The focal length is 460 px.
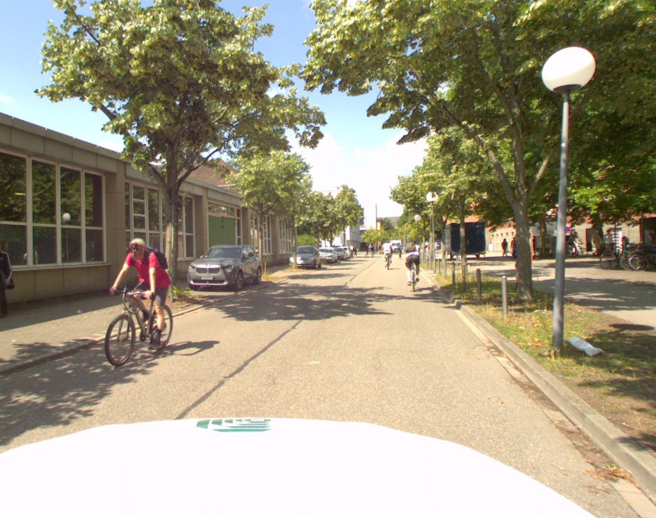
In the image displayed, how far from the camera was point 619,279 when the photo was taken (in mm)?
17236

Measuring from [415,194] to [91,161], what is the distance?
27.6 metres

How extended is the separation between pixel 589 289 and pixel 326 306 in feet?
24.3

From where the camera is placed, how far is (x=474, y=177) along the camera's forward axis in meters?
17.9

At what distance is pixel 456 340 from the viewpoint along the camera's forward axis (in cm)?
801

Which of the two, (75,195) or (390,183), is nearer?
(75,195)

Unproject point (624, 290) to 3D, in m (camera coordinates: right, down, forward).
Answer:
(7.36, 0.77, 13.97)

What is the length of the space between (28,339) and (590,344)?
8.54 metres

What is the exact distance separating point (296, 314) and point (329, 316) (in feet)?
2.52

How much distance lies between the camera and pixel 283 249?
42559 mm

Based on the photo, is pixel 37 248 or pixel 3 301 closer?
pixel 3 301

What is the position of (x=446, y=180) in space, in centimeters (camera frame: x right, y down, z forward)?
(427, -301, 1907)

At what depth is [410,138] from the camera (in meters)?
14.2

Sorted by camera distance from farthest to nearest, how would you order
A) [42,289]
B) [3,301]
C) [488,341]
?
[42,289], [3,301], [488,341]

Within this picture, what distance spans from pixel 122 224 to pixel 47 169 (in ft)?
10.1

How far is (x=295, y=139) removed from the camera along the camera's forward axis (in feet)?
39.7

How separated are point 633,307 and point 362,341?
6.28m

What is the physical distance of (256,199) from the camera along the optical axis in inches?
819

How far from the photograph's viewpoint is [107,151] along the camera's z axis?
551 inches

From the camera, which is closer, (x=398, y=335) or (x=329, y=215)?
(x=398, y=335)

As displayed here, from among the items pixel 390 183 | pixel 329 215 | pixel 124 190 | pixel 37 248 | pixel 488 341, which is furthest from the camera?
pixel 329 215

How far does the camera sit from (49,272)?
1179 centimetres

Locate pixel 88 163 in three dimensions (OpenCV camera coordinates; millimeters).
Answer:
(-7466, -2948, 13035)
